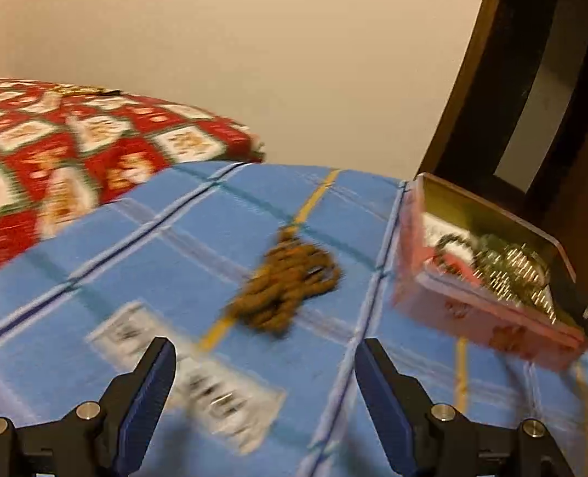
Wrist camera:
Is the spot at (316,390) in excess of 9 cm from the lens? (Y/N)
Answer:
Y.
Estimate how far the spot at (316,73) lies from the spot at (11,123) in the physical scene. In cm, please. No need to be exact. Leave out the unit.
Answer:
107
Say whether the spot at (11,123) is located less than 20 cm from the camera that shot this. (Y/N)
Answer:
N.
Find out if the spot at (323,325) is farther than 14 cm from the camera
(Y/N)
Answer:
Y.
